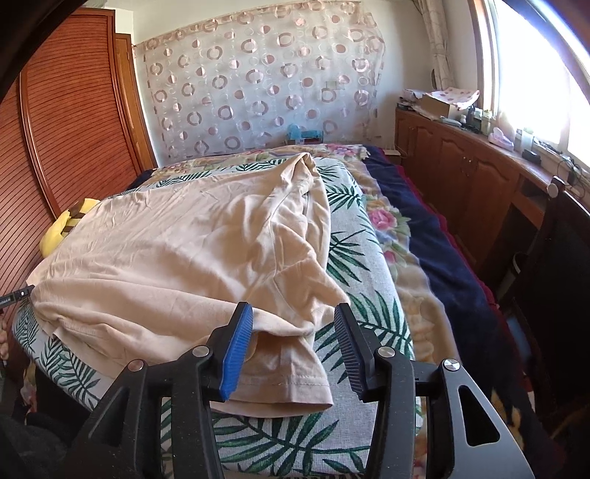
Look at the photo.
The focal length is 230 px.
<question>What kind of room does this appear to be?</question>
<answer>A bedroom</answer>
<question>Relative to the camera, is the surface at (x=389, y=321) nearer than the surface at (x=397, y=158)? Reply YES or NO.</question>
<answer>YES</answer>
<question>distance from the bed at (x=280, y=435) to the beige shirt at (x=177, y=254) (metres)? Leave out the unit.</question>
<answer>0.21</answer>
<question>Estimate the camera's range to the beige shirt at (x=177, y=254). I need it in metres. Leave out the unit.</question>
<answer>0.24</answer>
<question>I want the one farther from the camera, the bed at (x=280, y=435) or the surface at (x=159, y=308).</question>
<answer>surface at (x=159, y=308)</answer>
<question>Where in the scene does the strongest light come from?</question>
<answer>The strongest light comes from the bright, overexposed window on the right.</answer>
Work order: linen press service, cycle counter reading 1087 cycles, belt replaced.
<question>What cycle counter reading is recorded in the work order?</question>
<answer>1087 cycles</answer>
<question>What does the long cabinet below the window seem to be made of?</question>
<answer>It seems to be made of reddish-brown wood.</answer>
